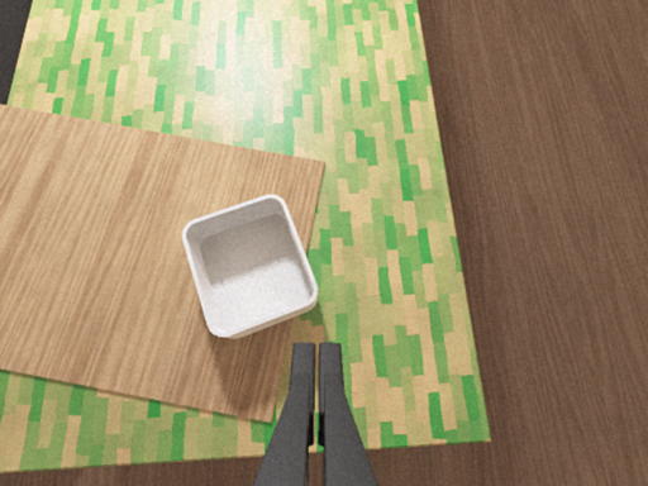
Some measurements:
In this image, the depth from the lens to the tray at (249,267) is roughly 36.1 centimetres.
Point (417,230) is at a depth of 38.4 centimetres.
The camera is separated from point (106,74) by 43.4 centimetres.
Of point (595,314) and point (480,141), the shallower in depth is point (595,314).
